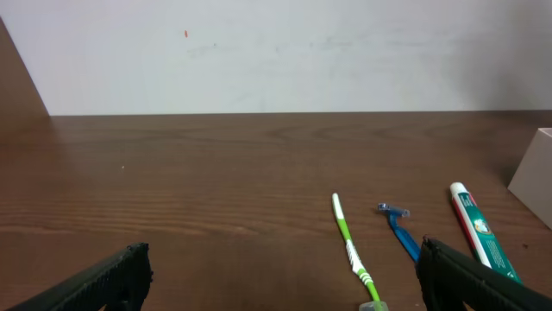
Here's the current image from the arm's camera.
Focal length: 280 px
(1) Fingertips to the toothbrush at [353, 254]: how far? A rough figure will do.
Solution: ~21 cm.
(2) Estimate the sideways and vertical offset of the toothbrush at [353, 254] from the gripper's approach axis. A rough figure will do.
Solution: Right by 8 cm, then down by 14 cm.
